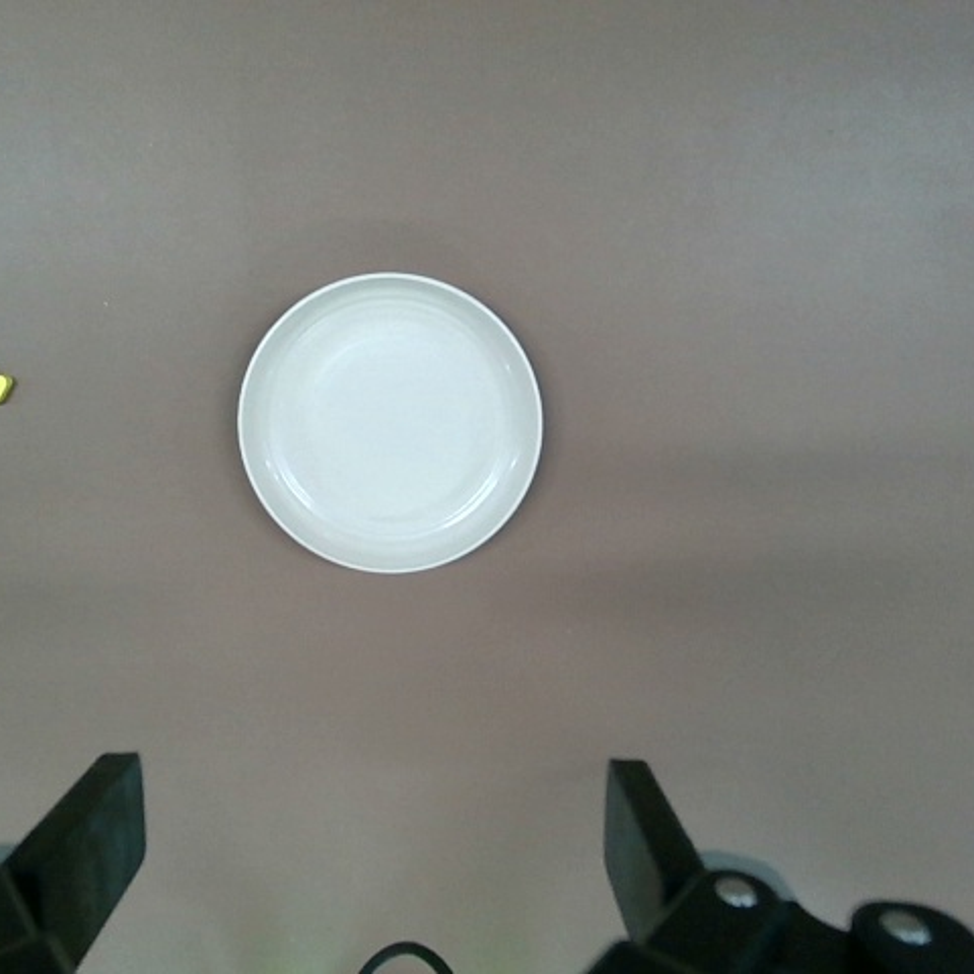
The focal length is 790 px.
What's the remaining forward stroke to the beige plate at 388,425? In cm, please. Moving straight along its axis, the tool tip reaches the level of the beige plate at 388,425 after 37.8 centimeters.
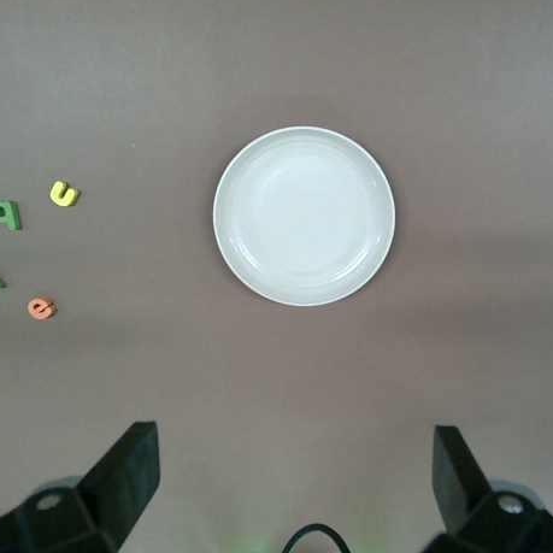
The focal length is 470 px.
What's the remaining forward stroke to the beige plate at 304,216? In cm, please. Moving straight along its axis, the tool tip reaches the level of the beige plate at 304,216 after 37.5 centimeters.
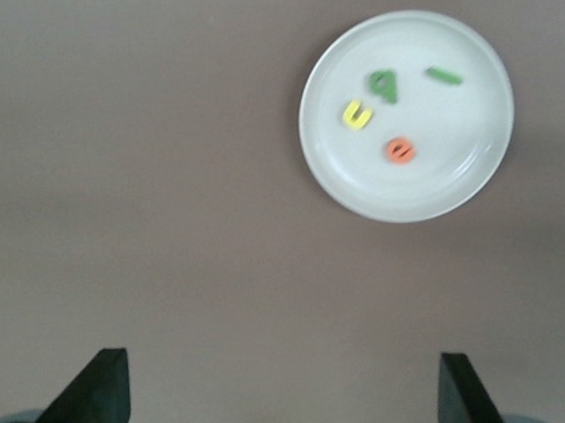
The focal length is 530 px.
What's the remaining forward stroke to the beige plate at 456,136? In cm, please. Moving straight along its axis, the tool tip reaches the level of the beige plate at 456,136 after 35.6 centimeters.
